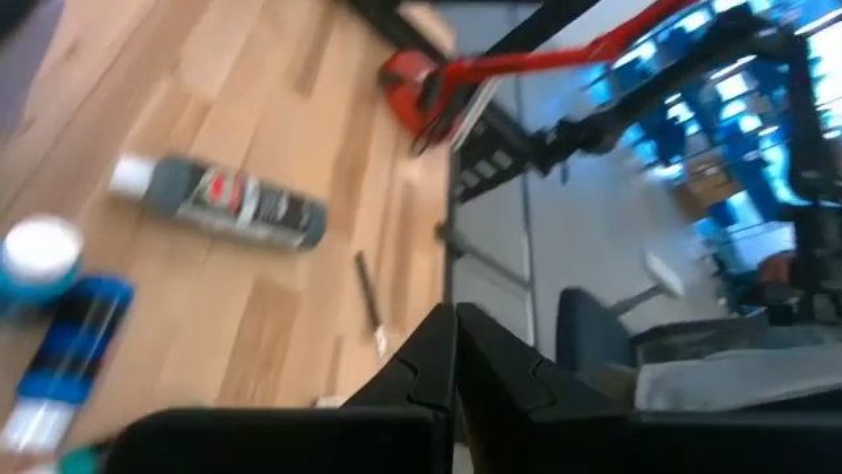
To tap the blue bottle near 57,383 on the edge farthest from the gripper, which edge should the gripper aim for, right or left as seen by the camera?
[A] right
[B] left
[B]
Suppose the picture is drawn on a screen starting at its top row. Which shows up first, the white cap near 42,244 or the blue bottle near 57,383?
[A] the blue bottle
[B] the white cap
[B]
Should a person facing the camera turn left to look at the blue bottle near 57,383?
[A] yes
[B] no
[B]
